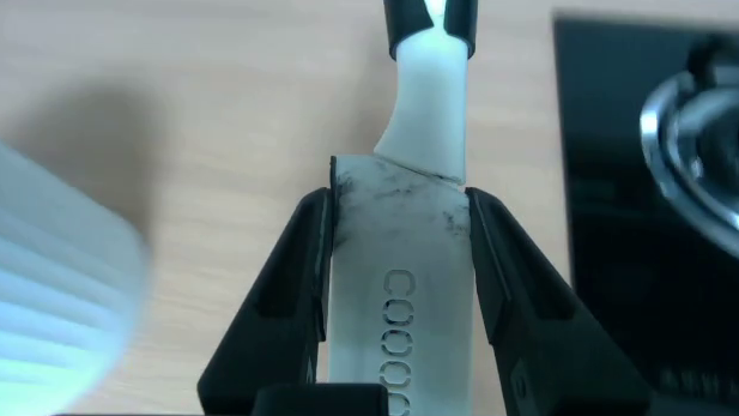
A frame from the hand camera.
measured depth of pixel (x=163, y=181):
38.4 centimetres
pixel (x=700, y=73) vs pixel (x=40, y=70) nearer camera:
pixel (x=700, y=73)
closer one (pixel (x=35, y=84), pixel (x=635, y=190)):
pixel (x=635, y=190)
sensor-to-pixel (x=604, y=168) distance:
37.1 centimetres
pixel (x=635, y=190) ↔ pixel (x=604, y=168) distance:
3.3 centimetres
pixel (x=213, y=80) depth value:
45.8 centimetres
